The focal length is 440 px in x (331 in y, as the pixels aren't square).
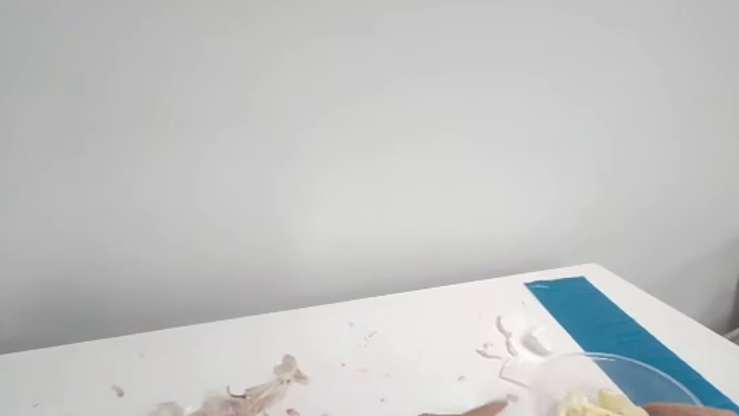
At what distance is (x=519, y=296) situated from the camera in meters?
0.577

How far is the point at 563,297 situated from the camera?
57.3 cm

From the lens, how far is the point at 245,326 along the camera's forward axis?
21.21 inches

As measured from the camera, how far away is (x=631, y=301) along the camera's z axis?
0.552 metres

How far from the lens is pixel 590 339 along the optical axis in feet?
1.575

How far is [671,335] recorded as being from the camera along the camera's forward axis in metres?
0.473

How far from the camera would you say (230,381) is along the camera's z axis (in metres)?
0.450

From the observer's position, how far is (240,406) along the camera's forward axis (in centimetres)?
39.0

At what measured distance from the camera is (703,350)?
44.2cm
